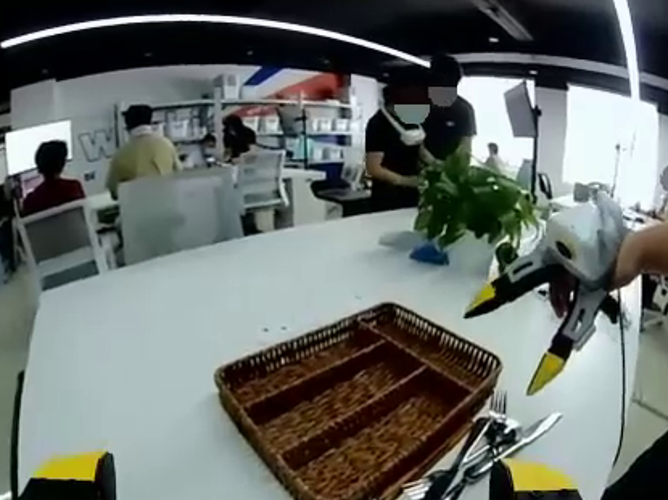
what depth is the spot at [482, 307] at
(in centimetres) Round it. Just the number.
34
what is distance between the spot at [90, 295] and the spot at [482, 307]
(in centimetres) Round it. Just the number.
85
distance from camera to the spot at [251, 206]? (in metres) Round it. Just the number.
2.97
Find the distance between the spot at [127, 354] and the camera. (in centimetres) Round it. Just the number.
48
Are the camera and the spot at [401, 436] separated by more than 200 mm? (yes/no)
Yes
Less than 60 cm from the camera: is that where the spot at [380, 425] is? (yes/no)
Yes
